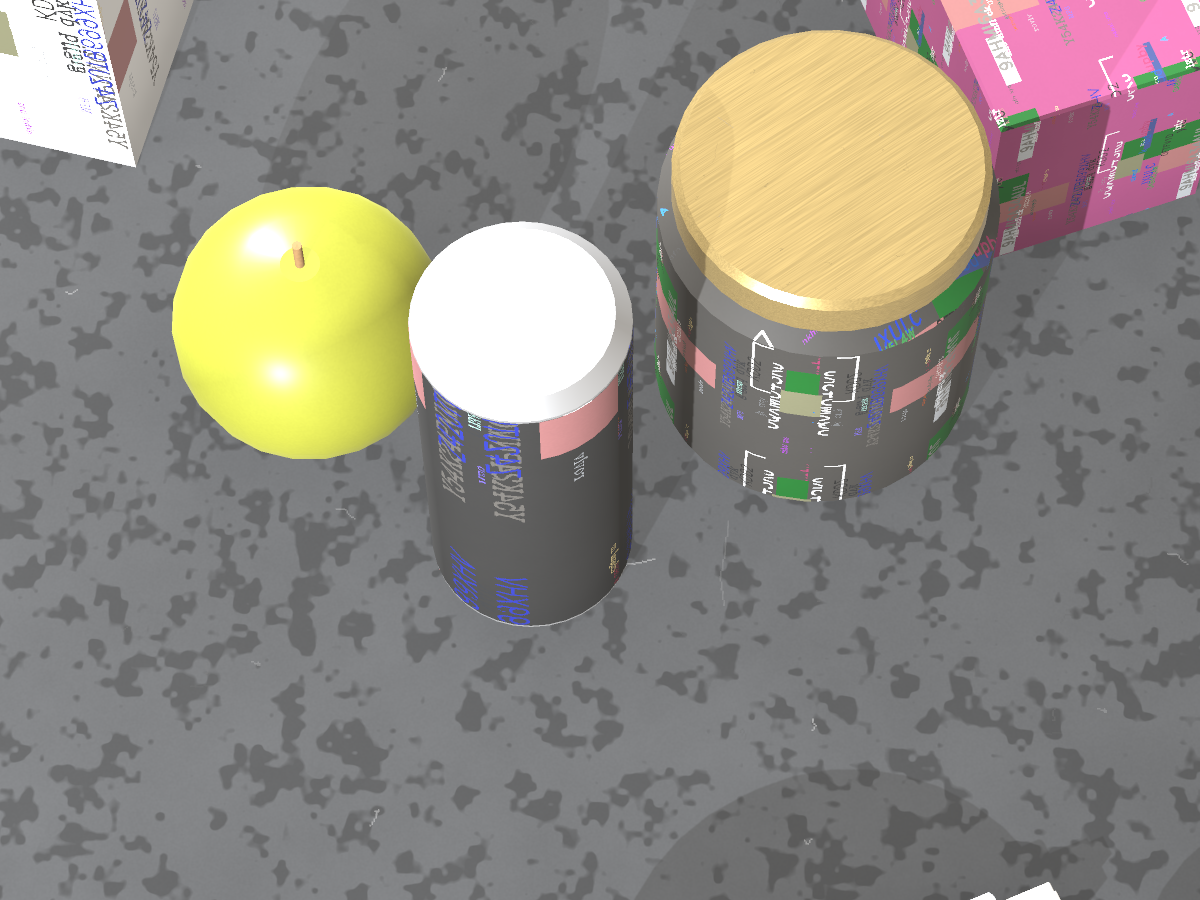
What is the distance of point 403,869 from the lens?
97.5 cm

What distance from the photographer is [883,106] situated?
36.96 inches

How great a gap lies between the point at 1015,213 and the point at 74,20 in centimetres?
25.7

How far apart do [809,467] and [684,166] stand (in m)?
0.101

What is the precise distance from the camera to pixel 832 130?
0.936 m

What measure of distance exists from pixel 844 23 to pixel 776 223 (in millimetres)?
171

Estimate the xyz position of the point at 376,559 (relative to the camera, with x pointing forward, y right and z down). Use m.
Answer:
(1.011, -0.060, 0.029)

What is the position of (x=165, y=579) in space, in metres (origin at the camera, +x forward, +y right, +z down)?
(1.009, -0.116, 0.034)

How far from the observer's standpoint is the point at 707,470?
1022 mm

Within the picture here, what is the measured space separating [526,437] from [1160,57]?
0.704ft

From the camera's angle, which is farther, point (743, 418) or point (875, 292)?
point (743, 418)

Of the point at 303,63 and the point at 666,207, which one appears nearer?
the point at 666,207

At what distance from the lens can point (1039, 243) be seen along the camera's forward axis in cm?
105.0

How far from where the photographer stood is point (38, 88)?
1.033 meters

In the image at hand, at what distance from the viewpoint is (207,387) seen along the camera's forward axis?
0.985m

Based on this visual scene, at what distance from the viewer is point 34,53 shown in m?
1.015

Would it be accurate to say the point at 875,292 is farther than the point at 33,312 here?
No

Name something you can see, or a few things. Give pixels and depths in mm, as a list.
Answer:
- can [526,420]: 884 mm
